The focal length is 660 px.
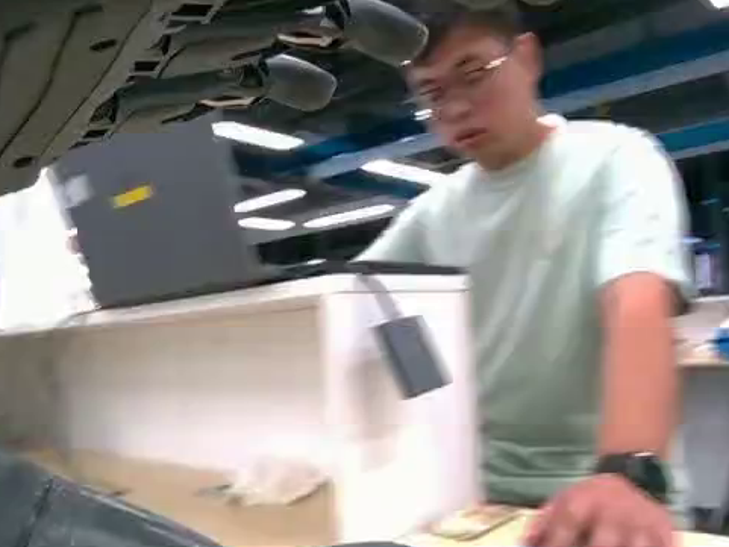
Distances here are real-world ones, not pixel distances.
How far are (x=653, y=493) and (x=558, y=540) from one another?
117 millimetres

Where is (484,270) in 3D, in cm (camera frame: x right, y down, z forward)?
(17.0, -0.4, 91.3)

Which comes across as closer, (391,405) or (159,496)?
(391,405)

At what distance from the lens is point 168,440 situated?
1.061 m

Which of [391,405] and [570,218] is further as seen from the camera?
[570,218]

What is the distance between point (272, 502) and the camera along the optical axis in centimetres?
75.7

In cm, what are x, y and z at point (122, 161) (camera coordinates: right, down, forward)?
(-25.4, -11.8, 71.6)

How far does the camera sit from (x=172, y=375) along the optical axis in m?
1.046

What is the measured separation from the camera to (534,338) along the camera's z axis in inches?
33.85

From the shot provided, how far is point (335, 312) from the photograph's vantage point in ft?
1.861

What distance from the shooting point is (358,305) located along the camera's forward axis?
22.99 inches

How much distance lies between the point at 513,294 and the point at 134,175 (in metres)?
0.494

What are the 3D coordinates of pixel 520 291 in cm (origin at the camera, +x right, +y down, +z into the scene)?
(21.3, 2.5, 87.2)

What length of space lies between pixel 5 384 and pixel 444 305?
1.102 meters

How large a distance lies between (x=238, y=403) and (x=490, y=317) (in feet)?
1.225

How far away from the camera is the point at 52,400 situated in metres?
1.327

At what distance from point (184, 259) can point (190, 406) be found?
40.0cm

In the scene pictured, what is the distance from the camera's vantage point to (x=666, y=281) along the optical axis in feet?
2.217

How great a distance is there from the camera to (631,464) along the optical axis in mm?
553

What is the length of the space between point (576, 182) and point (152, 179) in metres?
0.513
